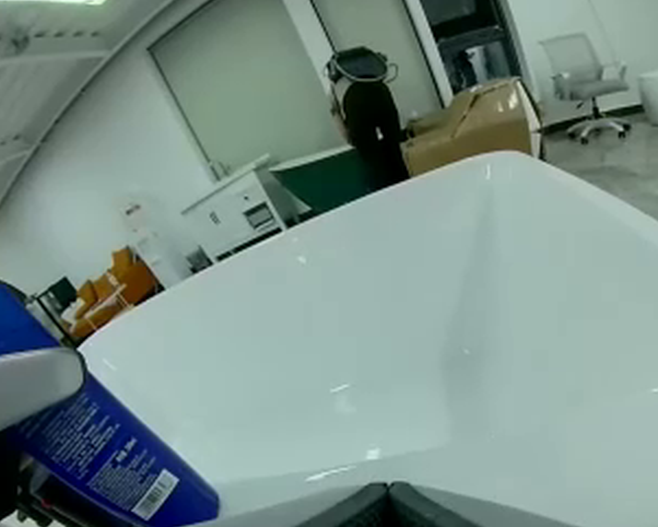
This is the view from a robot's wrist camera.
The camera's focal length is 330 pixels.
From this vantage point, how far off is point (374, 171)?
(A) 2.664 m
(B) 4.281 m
(A) 2.664 m

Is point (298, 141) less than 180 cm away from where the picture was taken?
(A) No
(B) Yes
(A) No

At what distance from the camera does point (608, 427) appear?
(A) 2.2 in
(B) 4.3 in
(B) 4.3 in

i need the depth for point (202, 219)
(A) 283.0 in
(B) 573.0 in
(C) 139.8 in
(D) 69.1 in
(C) 139.8 in

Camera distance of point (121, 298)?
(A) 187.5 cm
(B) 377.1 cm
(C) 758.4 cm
(B) 377.1 cm

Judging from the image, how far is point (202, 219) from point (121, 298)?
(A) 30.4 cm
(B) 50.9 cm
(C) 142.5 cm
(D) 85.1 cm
(C) 142.5 cm

